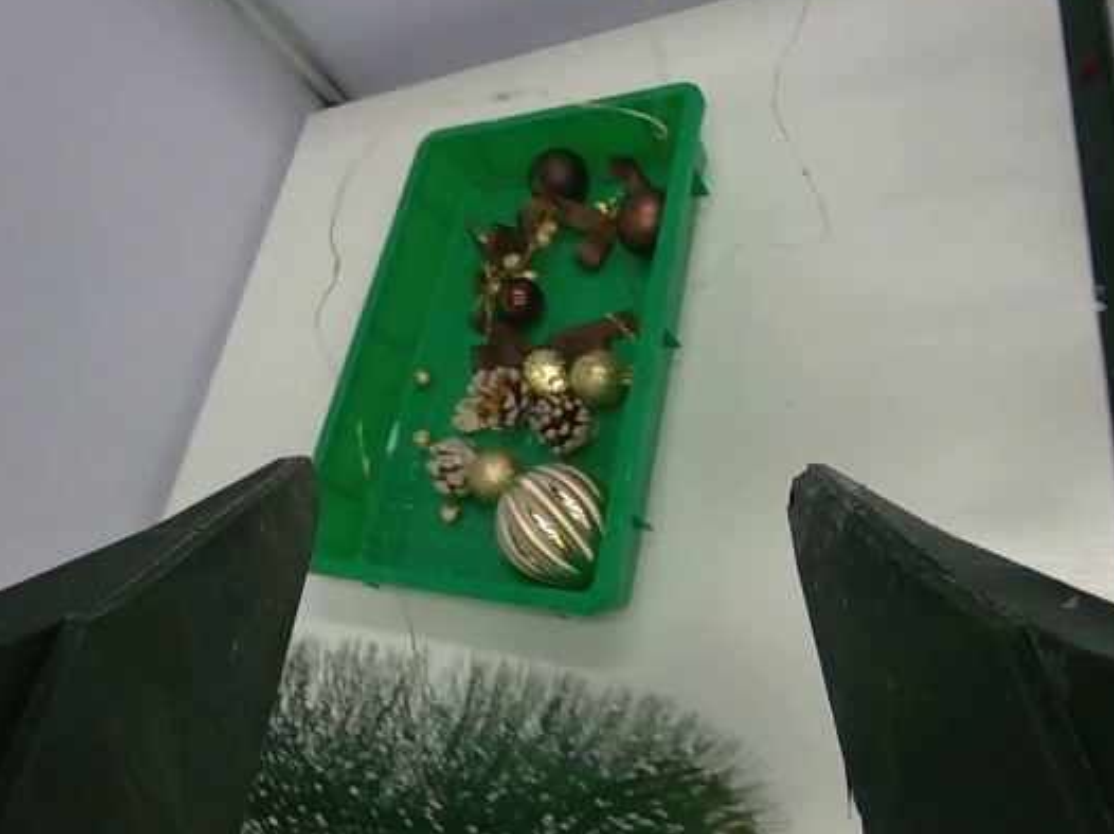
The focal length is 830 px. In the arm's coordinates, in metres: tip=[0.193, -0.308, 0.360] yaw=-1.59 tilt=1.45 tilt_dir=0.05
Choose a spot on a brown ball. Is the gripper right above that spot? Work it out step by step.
Brown ball: pixel (642, 210)
Where the gripper would land: (885, 744)
Offset right in the image ~ -0.082 m
Offset up in the image ~ 0.340 m
Image right, in the arm's axes = (cos(yaw), sin(yaw)) = (cos(-1.59), sin(-1.59)) = (-0.019, -1.000)
Image up, in the arm's axes = (-sin(yaw), cos(yaw)) = (1.000, -0.019)
Move = offset right * image right + offset up * image up = -0.082 * (-0.019, -1.000) + 0.340 * (1.000, -0.019) = (0.342, 0.076) m
Target = tip + move = (0.193, -0.308) + (0.342, 0.076) = (0.535, -0.232) m
Length of the move = sqrt(0.342**2 + 0.076**2) = 0.350 m
Lined up (within 0.02 m)? 0.350 >= 0.02, so no
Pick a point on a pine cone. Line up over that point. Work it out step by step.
Pine cone: pixel (496, 401)
Where the gripper would land: (885, 744)
Offset right in the image ~ -0.200 m
Offset up in the image ~ 0.225 m
Image right, in the arm's axes = (cos(yaw), sin(yaw)) = (cos(-1.59), sin(-1.59)) = (-0.019, -1.000)
Image up, in the arm's axes = (-sin(yaw), cos(yaw)) = (1.000, -0.019)
Move = offset right * image right + offset up * image up = -0.200 * (-0.019, -1.000) + 0.225 * (1.000, -0.019) = (0.229, 0.196) m
Target = tip + move = (0.193, -0.308) + (0.229, 0.196) = (0.422, -0.112) m
Length of the move = sqrt(0.229**2 + 0.196**2) = 0.301 m
Lined up already (within 0.02 m)? 0.301 >= 0.02, so no
